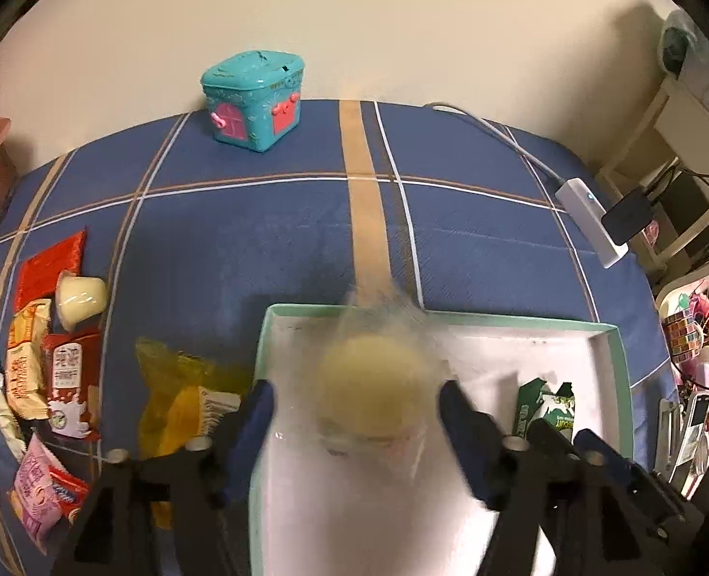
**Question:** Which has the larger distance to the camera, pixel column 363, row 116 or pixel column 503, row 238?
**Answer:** pixel column 363, row 116

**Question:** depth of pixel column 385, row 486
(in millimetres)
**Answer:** 144 millimeters

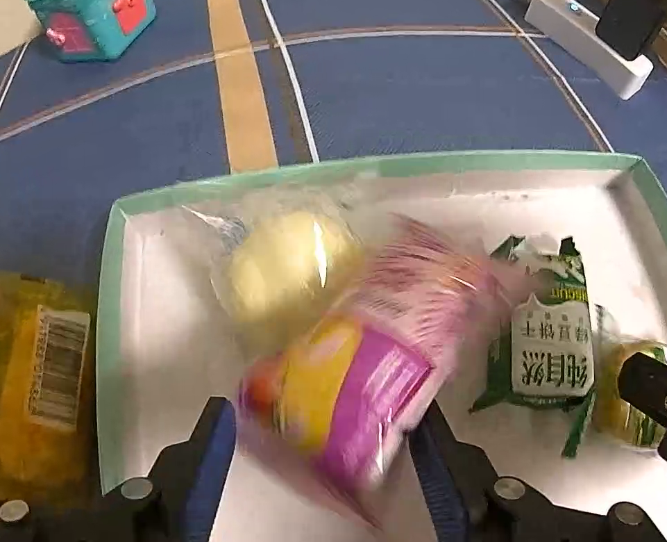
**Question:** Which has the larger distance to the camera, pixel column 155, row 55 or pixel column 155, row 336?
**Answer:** pixel column 155, row 55

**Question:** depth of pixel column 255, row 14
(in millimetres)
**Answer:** 284 millimeters

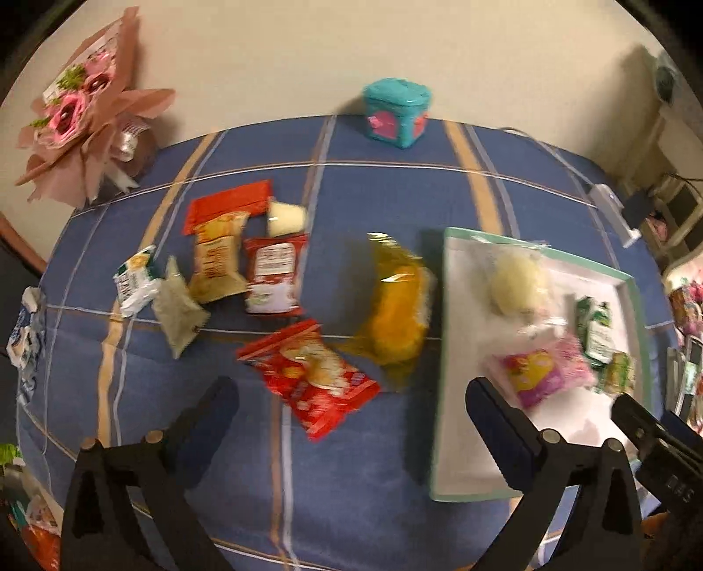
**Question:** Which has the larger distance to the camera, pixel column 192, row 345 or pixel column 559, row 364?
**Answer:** pixel column 192, row 345

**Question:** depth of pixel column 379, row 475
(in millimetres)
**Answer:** 175 millimeters

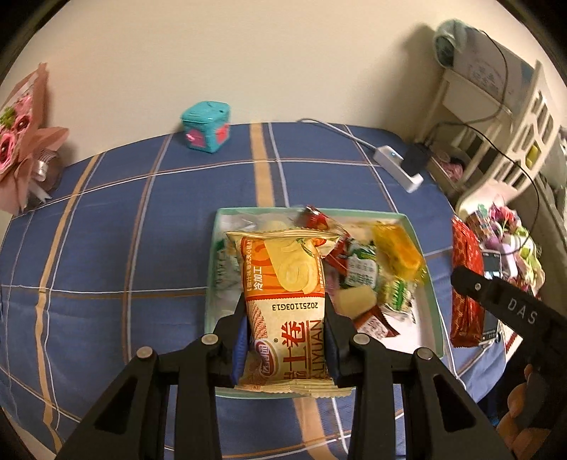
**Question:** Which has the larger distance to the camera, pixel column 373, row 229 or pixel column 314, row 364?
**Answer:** pixel column 373, row 229

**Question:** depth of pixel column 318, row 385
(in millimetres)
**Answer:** 89 millimeters

